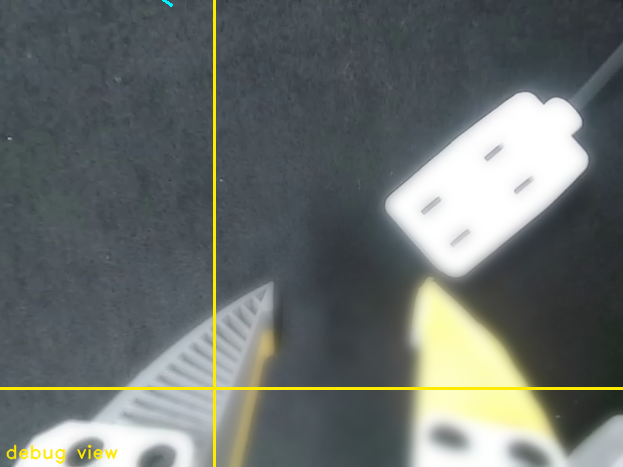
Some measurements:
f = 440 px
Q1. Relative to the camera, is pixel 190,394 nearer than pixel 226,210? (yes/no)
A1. Yes.

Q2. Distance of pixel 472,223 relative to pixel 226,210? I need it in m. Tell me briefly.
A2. Looks like 0.077m.

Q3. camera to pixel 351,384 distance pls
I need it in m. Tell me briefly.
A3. Close to 0.147m.

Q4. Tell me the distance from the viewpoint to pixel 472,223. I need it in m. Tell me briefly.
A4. 0.121m.

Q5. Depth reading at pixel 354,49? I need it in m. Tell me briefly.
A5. Maybe 0.140m.

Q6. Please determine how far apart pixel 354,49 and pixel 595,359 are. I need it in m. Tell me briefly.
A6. Just about 0.123m.

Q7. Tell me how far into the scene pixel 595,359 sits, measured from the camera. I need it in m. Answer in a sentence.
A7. The depth is 0.140m.

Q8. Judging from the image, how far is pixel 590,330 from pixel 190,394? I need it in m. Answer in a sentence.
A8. I'd say 0.124m.

